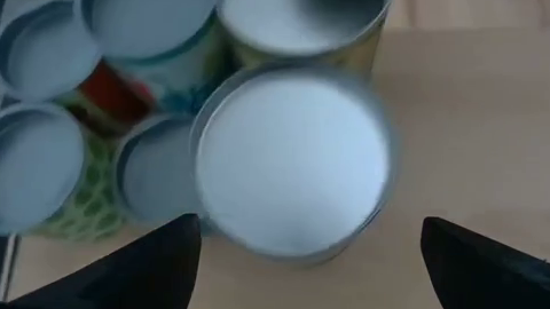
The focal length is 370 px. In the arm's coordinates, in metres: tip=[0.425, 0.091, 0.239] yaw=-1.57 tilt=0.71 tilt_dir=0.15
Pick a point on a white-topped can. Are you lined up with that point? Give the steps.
White-topped can: pixel (292, 163)
Where the gripper would land if it went straight down: (320, 238)
Gap right in the picture ≈ -0.008 m
Gap up in the picture ≈ 0.023 m
Picture right, in the arm's axes = (cos(yaw), sin(yaw)) = (cos(-1.57), sin(-1.57)) = (0.001, -1.000)
Picture up, in the arm's axes = (-sin(yaw), cos(yaw)) = (1.000, 0.001)
Move = gap right × picture right + gap up × picture up = -0.008 × (0.001, -1.000) + 0.023 × (1.000, 0.001) = (0.023, 0.008) m
New position = tip + move = (0.425, 0.091) + (0.023, 0.008) = (0.448, 0.099) m
Distance to move = √(0.023² + 0.008²) = 0.024 m
Lined up (within 0.02 m)? 0.024 ≥ 0.02, so no
